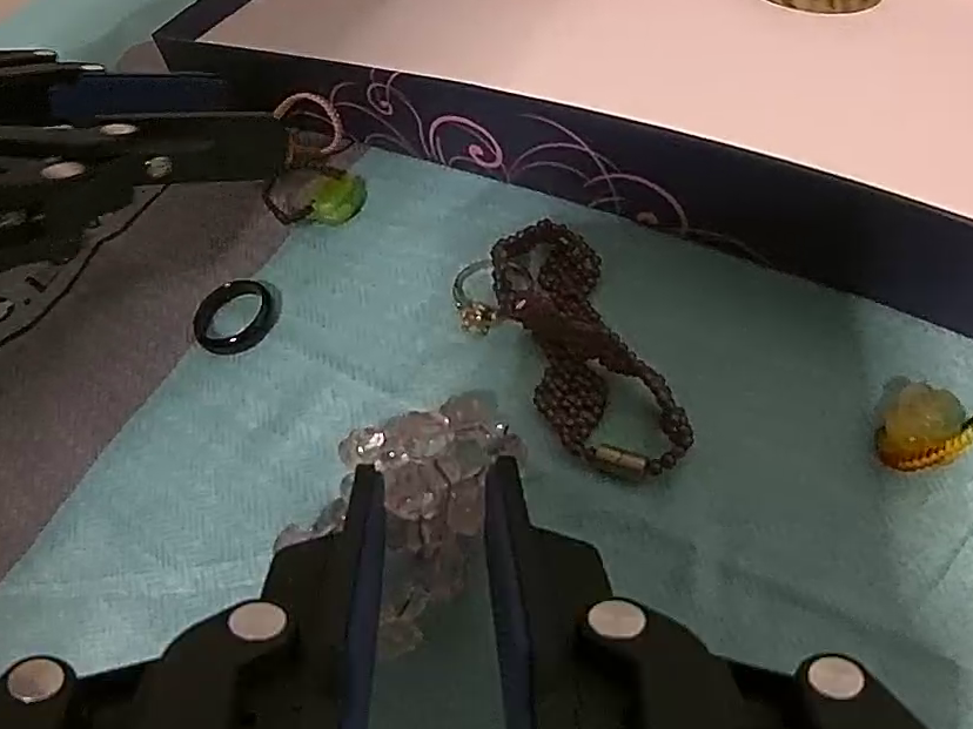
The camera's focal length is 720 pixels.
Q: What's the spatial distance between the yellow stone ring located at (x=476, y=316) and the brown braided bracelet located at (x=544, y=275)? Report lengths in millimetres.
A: 19 millimetres
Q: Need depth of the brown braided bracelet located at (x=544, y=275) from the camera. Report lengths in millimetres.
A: 165 millimetres
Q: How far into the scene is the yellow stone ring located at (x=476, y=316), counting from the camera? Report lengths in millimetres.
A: 164 millimetres
